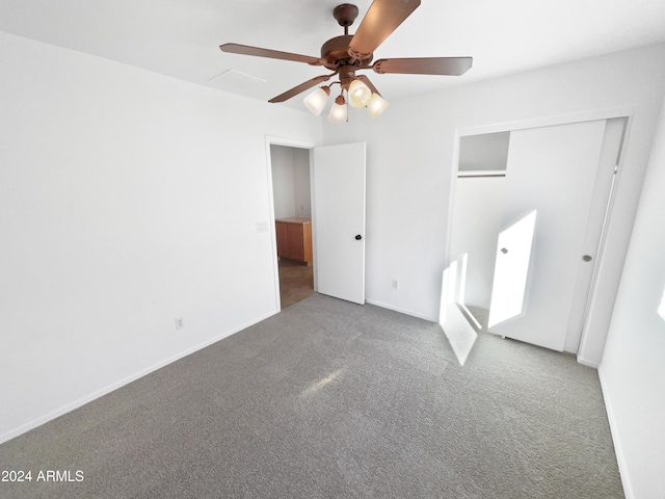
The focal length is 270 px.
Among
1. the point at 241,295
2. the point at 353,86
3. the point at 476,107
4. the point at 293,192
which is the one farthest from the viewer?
the point at 293,192

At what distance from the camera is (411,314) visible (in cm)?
314

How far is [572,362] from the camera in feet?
7.42

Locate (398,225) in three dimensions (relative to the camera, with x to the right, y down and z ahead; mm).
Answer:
(749, -277, 3023)

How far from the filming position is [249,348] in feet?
8.36

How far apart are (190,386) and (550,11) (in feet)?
10.8

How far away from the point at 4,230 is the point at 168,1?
5.20 ft

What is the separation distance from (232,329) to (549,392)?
2790 mm

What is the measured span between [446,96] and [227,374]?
3.15m

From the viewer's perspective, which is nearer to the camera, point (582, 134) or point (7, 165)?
point (7, 165)

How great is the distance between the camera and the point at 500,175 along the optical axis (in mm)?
2969

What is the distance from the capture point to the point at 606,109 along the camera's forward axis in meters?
1.90

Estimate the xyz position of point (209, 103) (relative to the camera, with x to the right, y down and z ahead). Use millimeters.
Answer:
(-1096, -1300, 2371)

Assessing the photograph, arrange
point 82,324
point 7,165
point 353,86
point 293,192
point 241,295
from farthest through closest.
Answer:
point 293,192, point 241,295, point 82,324, point 7,165, point 353,86

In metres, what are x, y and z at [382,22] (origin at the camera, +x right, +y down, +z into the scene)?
(0.17, -0.78, 0.91)

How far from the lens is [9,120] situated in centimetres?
153

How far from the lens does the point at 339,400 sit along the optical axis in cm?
191

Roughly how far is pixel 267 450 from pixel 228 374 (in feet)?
2.69

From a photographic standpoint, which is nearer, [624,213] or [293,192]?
[624,213]

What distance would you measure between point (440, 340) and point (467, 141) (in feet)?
7.86

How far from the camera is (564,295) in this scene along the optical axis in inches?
90.3

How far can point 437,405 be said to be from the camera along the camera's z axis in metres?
1.84
